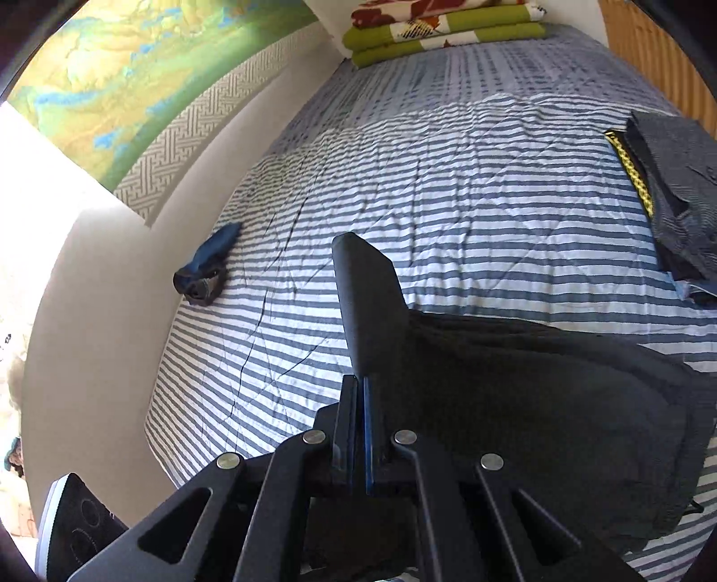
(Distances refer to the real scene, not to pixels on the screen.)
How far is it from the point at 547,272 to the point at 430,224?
165mm

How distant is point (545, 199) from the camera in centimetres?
27.1

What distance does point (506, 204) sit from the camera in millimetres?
299

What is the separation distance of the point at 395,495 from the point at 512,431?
0.620ft

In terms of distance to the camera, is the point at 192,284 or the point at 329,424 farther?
the point at 192,284

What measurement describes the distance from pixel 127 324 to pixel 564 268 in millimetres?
883

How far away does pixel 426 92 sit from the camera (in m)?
0.523

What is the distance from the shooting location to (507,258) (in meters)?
0.275

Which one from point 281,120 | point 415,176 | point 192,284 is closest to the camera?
point 415,176

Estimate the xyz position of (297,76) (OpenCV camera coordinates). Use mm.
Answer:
(-264, -1003, 851)

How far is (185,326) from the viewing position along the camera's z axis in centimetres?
59.9

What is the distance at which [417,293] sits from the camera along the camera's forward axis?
1.040ft

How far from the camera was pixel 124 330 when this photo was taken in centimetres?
52.8

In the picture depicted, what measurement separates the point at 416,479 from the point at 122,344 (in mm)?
784

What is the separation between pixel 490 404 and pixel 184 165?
847 mm

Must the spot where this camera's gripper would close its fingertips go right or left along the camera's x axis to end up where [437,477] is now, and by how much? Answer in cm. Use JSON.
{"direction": "right", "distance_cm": 1.9}

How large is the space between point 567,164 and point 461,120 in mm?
229

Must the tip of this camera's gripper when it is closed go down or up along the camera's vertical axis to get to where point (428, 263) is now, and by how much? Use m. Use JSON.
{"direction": "up", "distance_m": 0.094}

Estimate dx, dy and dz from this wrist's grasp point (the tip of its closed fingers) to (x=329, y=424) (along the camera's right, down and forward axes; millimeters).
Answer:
(-12, 3, -39)

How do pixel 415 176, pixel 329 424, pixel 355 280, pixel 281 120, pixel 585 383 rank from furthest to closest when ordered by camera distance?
pixel 281 120
pixel 415 176
pixel 585 383
pixel 355 280
pixel 329 424

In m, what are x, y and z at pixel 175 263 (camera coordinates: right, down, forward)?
(-0.518, -0.131, 0.649)

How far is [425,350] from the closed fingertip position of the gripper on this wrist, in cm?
15.0

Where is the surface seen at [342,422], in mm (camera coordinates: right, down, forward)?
(-6, 38, 88)

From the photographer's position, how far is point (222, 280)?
0.562m

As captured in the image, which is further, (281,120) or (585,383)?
(281,120)

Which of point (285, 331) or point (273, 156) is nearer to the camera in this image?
point (285, 331)

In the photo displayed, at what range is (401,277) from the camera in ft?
1.112
